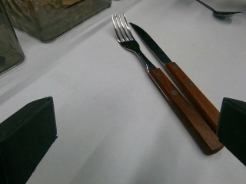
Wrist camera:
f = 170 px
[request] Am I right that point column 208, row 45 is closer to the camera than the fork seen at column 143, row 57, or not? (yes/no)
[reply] no
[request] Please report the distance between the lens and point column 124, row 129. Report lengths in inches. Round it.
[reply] Maybe 6 inches.
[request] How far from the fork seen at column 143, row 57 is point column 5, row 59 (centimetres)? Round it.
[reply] Close to 15 centimetres.
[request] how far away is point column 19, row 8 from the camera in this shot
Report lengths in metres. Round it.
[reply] 0.19 metres, roughly.
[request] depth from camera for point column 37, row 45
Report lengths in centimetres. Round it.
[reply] Around 20 centimetres.
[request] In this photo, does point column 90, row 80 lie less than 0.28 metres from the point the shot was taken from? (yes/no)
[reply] yes
